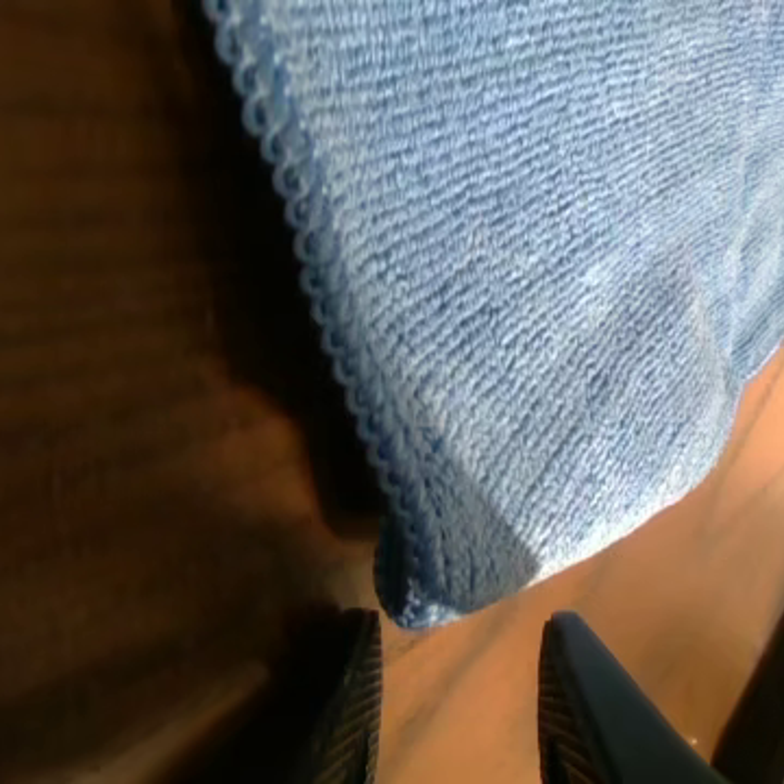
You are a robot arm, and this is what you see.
Tell me the distance from the viewpoint to the cloth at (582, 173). Reply in plain English.
Answer:
The cloth sits about 4.4 inches away.
So is the cloth left of the fingers, or right of them? Reply in plain English.
Answer:
Right!
